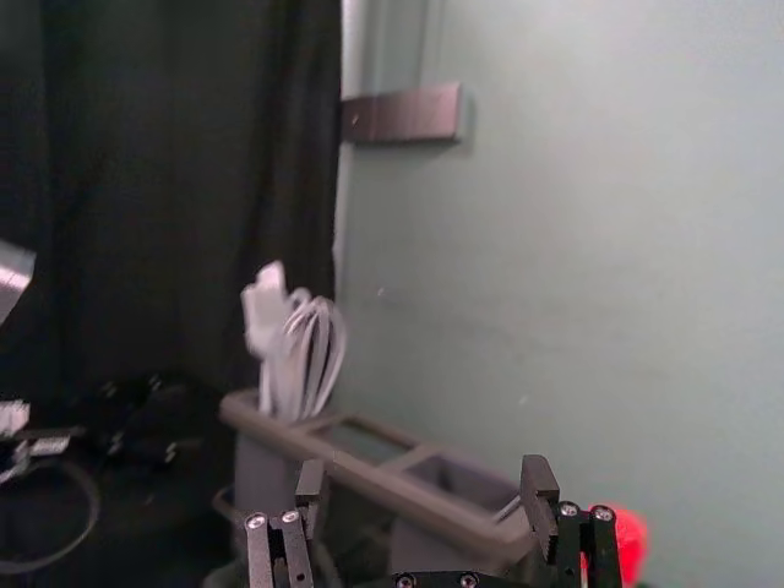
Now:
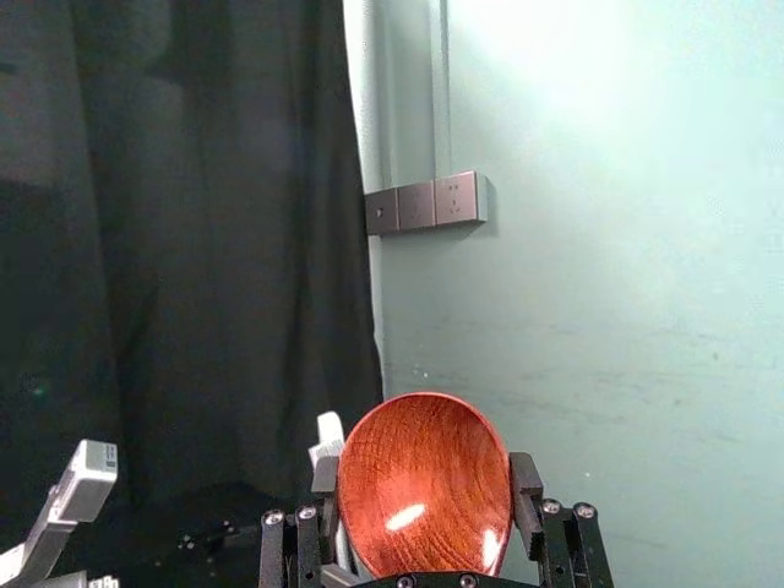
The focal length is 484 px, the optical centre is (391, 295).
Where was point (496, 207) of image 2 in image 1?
[475, 126]
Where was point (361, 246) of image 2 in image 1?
[333, 155]
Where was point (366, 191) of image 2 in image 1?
[345, 97]
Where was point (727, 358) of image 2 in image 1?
[673, 296]
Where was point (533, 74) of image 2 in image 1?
out of view
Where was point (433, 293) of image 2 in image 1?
[399, 210]
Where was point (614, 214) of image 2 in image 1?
[590, 144]
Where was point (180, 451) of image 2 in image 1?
[118, 332]
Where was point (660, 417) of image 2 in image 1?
[601, 349]
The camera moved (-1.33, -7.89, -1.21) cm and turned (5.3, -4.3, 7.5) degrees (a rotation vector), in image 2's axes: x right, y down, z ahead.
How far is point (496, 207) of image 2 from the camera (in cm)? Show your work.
In image 1: (475, 126)
Lens distortion: small
Without the rotation = (475, 126) rotated by (-5.3, 4.3, -7.5) degrees = (490, 161)
Parallax in y = 161 - 207 = -46 px
Pixels from centre = 161 - 295 = -134 px
Depth = (focal length * move down - pixels from centre * move ahead) / parallax = (484 * (-7.89) - (-134) * (-1.21)) / (-46) = (-3818.76 - 162.14) / (-46) = -3980.9 / (-46) = 86.5 cm
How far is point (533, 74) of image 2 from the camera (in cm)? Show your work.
In image 1: out of view, so can't triangulate
Estimated depth ≈ 79.3 cm
